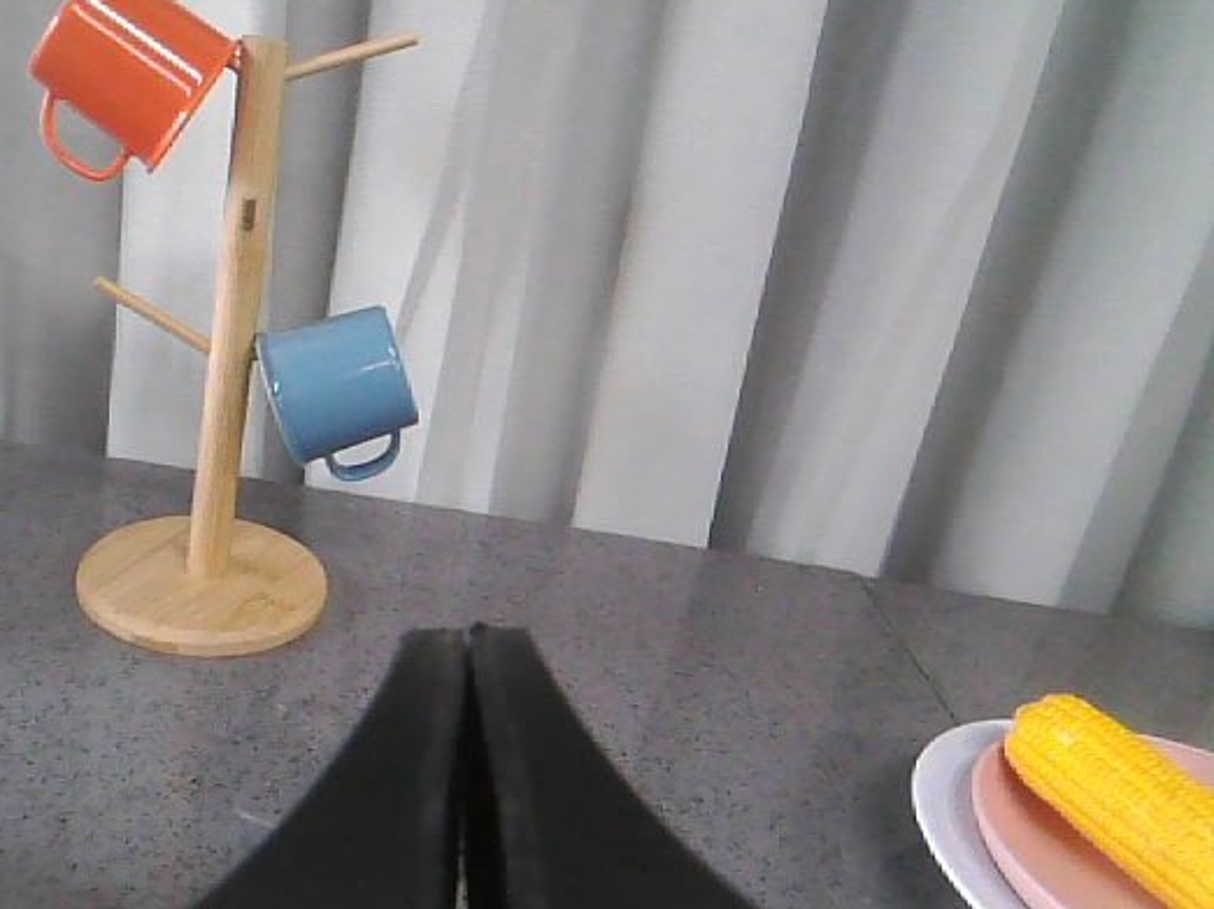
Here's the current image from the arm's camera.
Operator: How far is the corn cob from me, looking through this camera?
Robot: Approx. 47.9 cm.
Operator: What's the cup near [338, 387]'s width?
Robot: Approx. 6.7 cm.
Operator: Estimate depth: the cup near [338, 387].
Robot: Approx. 55.4 cm.
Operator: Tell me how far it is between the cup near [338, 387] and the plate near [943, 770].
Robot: Approx. 33.3 cm.
